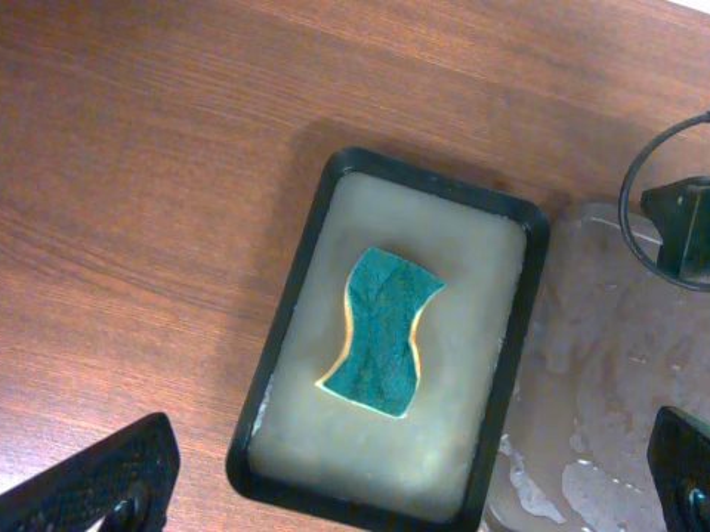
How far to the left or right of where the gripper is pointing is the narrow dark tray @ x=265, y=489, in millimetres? 111 millimetres left.
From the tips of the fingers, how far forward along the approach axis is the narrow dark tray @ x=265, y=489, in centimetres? 17.2 centimetres.
